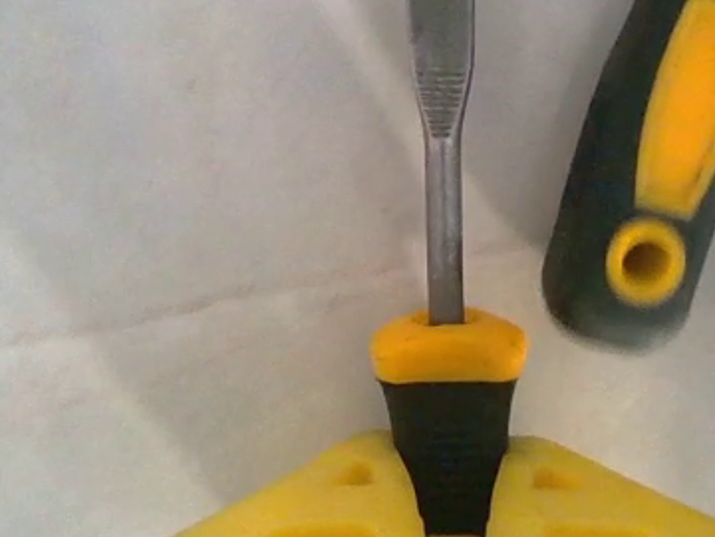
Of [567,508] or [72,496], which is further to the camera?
[72,496]

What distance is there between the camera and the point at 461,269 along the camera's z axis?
87 mm

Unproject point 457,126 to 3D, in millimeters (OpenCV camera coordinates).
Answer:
(11, -15, 83)

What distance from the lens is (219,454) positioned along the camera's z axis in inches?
3.96

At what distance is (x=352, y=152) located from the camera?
0.090 m

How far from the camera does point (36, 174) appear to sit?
9.3 centimetres

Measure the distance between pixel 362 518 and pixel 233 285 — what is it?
0.109 ft

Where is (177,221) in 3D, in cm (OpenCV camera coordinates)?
(-2.1, -0.6, 9.3)

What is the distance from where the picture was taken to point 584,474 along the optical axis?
3.14 inches

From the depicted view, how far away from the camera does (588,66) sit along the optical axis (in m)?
0.086

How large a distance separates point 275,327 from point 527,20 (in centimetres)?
4.7

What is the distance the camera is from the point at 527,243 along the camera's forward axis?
0.302ft

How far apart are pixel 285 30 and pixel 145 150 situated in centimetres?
2.1

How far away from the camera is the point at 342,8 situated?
3.39 inches

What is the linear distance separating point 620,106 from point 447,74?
1.8 centimetres

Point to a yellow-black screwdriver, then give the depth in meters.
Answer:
(672,148), 0.074 meters

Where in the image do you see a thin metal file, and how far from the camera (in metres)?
(437,8), 0.079 metres
